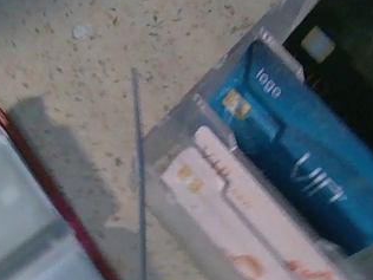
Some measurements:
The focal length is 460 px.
Which is more close to camera, pixel <335, 253> or pixel <186, 157>?
pixel <335, 253>
Ranking pixel <168, 47> and pixel <286, 277> by distance from the camera, which comes out farther?
pixel <168, 47>
Depth reading at pixel <239, 128>? Report lengths in centimeters.
19.4
What's the camera depth reading for pixel <342, 36>? Report lengths in centimeters.
17.4
What is the distance between the camera and pixel <162, 51>? Report lengths in centimeters.
24.1
I'd like to know the distance between pixel <335, 253> and pixel <286, 277>. Report lengths in centimeters.
2.5
What distance separates pixel <168, 47> from pixel <239, 128>? Report lengths in centimeters.
6.9
